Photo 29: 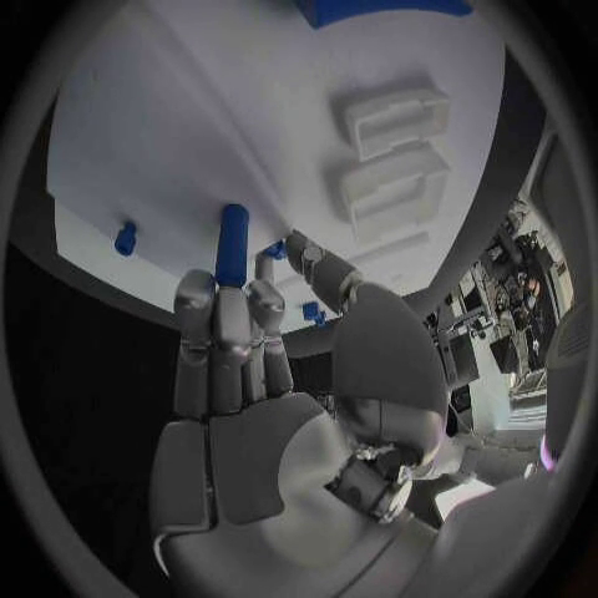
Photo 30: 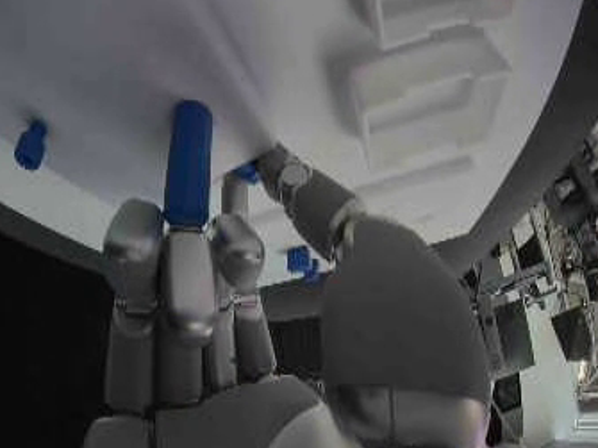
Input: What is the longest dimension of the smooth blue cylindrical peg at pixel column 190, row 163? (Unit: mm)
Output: 43mm
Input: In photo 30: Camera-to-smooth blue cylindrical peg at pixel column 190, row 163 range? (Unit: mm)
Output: 78mm
